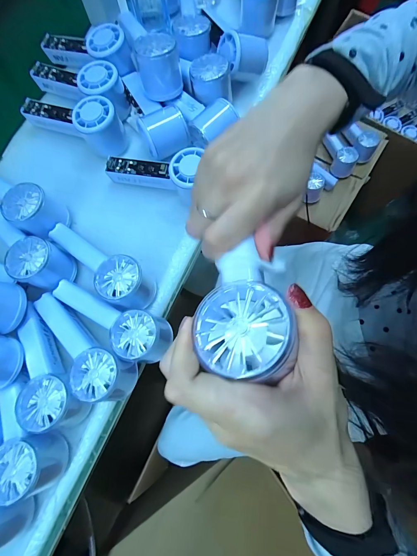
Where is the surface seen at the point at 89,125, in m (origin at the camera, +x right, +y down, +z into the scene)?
(-0.156, -0.199, 0.359)

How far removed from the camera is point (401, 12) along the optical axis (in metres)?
0.247

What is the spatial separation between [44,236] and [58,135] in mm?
166

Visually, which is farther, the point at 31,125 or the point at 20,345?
the point at 31,125

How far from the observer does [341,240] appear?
113.5cm

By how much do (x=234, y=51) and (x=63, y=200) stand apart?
31.8 centimetres

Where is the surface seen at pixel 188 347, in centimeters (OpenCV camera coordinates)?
(-1.1, 3.7, 14.5)

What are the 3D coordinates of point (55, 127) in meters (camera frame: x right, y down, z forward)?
(-0.224, -0.219, 0.400)

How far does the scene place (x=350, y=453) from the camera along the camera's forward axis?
0.159 meters

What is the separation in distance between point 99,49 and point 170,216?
0.841ft

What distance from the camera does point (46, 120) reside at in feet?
1.285

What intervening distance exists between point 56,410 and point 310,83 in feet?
1.219

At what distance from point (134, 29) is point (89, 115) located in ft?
0.500

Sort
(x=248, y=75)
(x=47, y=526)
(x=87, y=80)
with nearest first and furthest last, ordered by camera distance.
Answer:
(x=47, y=526), (x=87, y=80), (x=248, y=75)

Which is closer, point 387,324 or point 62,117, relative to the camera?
point 387,324

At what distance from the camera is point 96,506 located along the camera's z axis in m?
0.573

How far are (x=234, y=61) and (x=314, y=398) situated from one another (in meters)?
0.443

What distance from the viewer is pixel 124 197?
398mm

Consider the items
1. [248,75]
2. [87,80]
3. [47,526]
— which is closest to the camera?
[47,526]

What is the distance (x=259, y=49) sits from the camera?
0.406 metres

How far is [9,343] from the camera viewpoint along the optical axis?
308 millimetres

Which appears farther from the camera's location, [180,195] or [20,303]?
[180,195]

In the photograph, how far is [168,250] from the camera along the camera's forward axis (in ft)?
1.242
